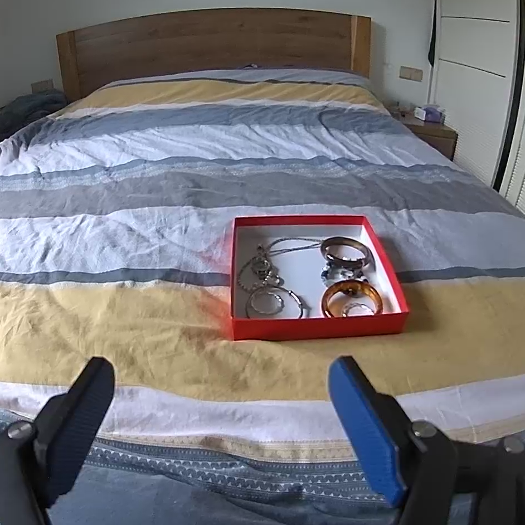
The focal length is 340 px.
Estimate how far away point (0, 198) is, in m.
0.717
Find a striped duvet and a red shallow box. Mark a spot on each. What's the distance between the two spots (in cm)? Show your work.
Striped duvet: at (82, 238), depth: about 54.0 cm
Red shallow box: at (299, 268), depth: about 46.5 cm
Gap across the image: about 34.4 cm
Depth gap = 54.0 - 46.5 = 7.5 cm
Straight-line distance = sqrt(gap across the image^2 + depth gap^2) = sqrt(34.4^2 + 7.5^2) = 35.2 cm
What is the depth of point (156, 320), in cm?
38.8
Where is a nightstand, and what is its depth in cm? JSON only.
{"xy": [438, 135], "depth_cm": 155.3}
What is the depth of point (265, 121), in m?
1.100
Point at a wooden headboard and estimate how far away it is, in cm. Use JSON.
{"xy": [172, 42], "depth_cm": 162.1}
